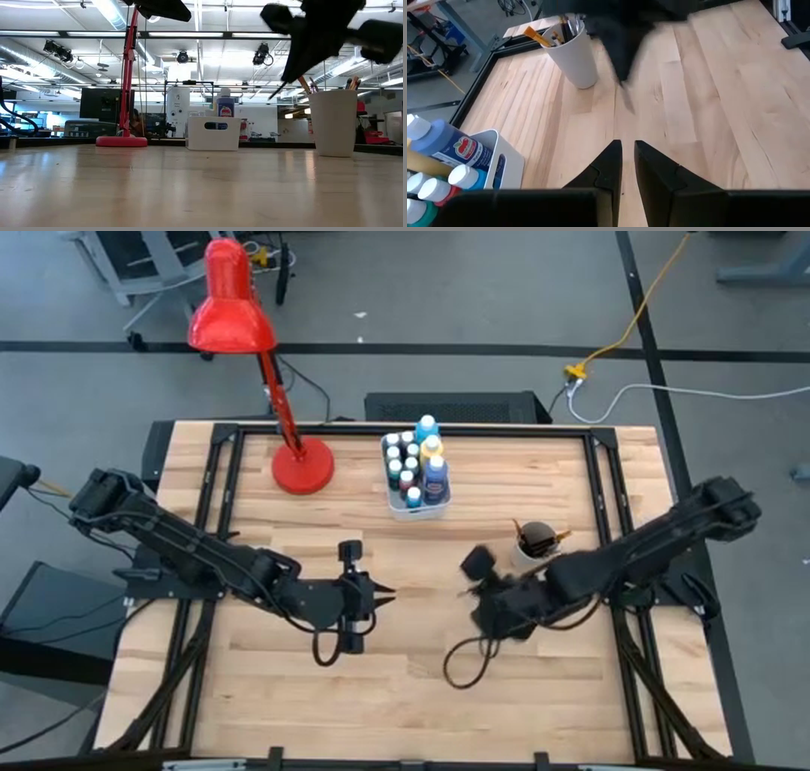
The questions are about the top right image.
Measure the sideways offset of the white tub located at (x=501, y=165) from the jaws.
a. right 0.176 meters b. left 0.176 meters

b.

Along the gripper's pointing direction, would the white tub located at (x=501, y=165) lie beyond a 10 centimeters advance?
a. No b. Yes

b.

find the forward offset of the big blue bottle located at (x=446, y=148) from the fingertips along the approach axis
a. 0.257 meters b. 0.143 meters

b.

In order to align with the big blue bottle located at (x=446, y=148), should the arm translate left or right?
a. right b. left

b.

